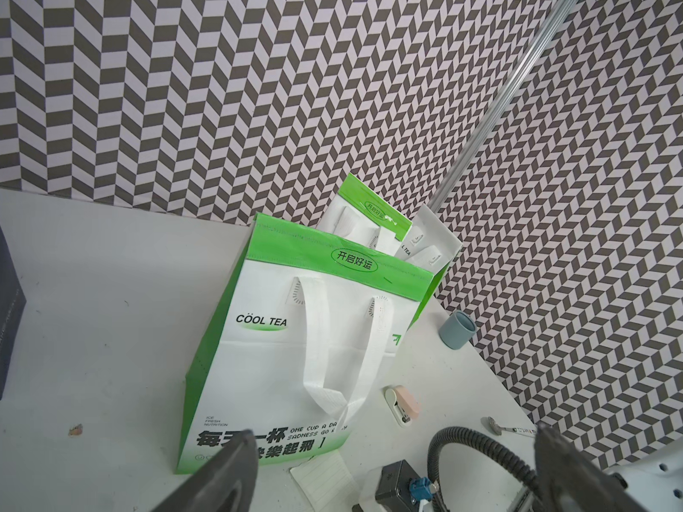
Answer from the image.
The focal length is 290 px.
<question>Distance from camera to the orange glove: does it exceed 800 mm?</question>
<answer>I can't see the orange glove here.</answer>
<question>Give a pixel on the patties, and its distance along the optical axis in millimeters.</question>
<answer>I can't find the patties in this picture.</answer>
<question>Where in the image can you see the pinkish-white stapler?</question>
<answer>(402, 405)</answer>
